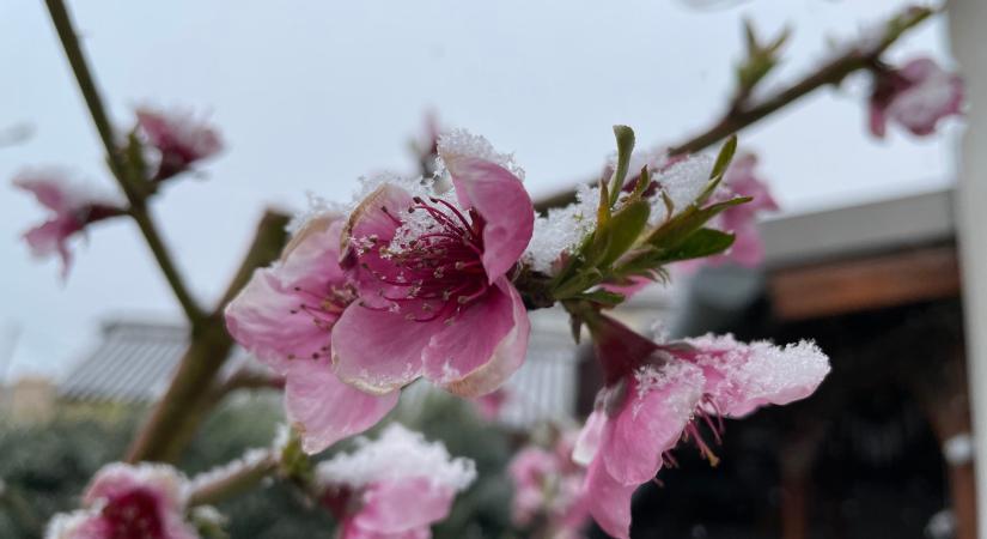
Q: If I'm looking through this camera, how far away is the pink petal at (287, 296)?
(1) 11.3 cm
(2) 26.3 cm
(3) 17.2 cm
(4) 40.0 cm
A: (3) 17.2 cm
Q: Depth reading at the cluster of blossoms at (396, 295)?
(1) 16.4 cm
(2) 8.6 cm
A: (1) 16.4 cm
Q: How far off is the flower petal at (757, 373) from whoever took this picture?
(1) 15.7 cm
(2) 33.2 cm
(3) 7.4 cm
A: (1) 15.7 cm
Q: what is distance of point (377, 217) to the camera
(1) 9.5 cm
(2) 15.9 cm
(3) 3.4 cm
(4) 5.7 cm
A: (2) 15.9 cm
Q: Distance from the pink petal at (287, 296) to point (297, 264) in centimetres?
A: 0.6 cm.
